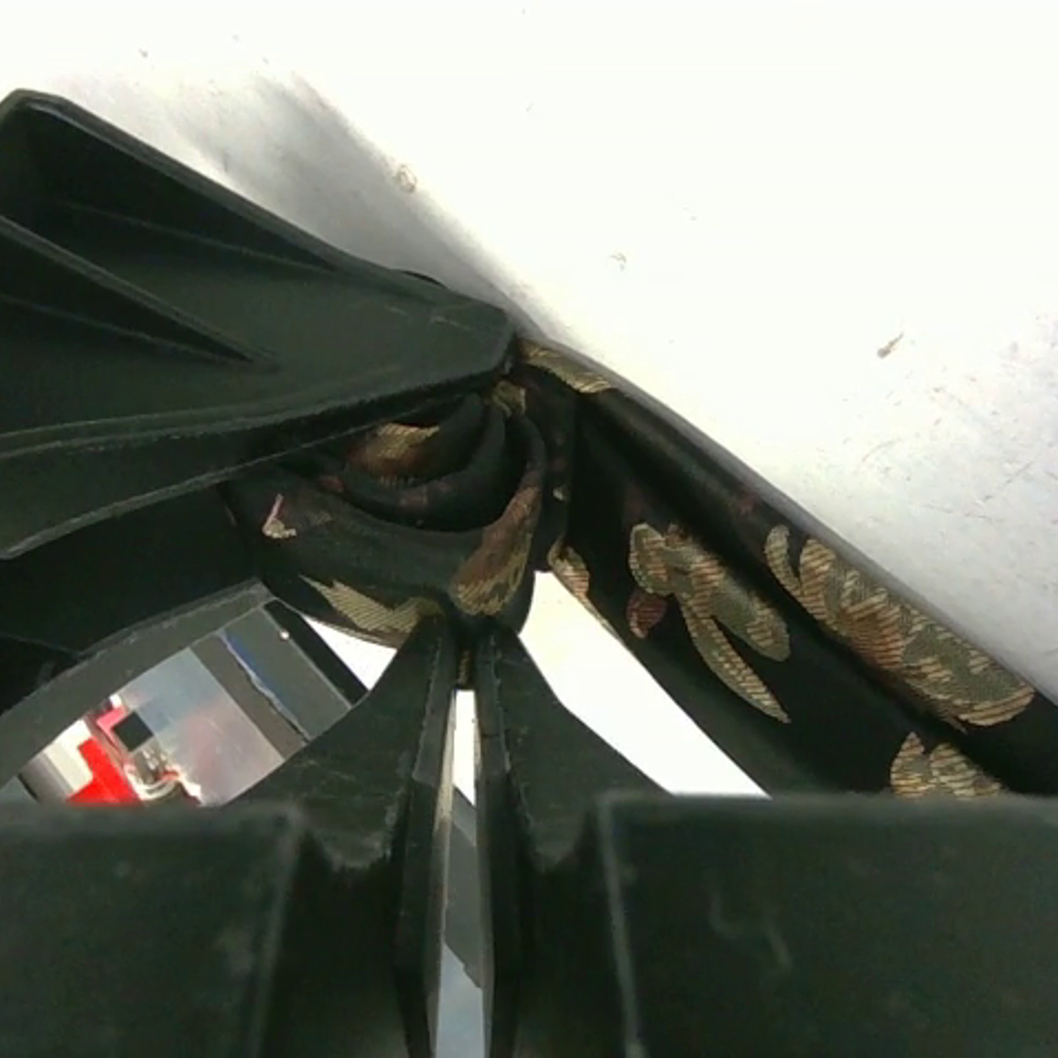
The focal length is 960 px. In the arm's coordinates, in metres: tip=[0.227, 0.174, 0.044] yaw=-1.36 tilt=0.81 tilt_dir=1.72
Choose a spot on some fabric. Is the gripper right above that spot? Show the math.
Fabric: at (408, 527)
Going straight down, the gripper lands at: (567, 564)
Error right in the image ≈ -0.010 m
Error up in the image ≈ 0.019 m
Image right, in the arm's axes = (cos(yaw), sin(yaw)) = (cos(-1.36), sin(-1.36)) = (0.209, -0.978)
Image up, in the arm's axes = (-sin(yaw), cos(yaw)) = (0.978, 0.209)
Move = error right · image right + error up · image up = -0.010 · (0.209, -0.978) + 0.019 · (0.978, 0.209) = (0.016, 0.014) m
Goal = tip + move = (0.227, 0.174) + (0.016, 0.014) = (0.243, 0.188) m
Distance to move = √(0.016² + 0.014²) = 0.021 m
Lined up (within 0.02 m)? 0.021 ≥ 0.02, so no
